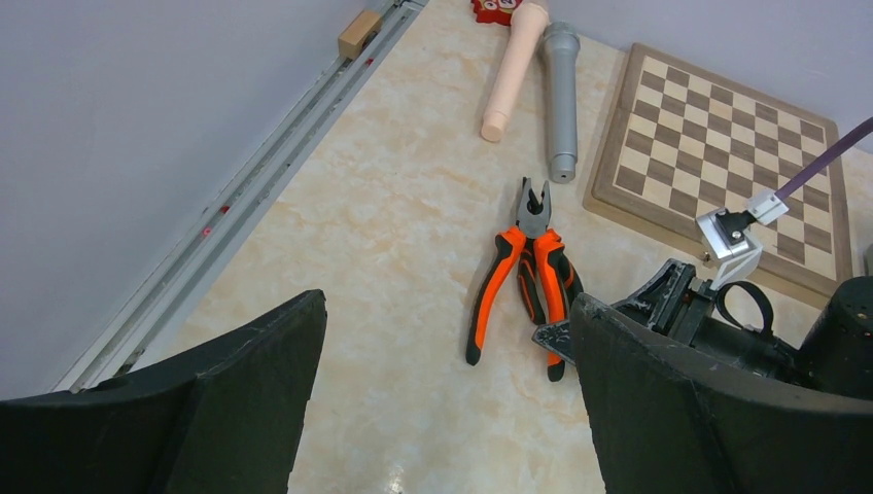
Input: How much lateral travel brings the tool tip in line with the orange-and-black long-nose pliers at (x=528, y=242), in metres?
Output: 0.079 m to the right
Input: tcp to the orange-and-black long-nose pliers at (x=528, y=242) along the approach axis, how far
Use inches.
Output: 7.5 in
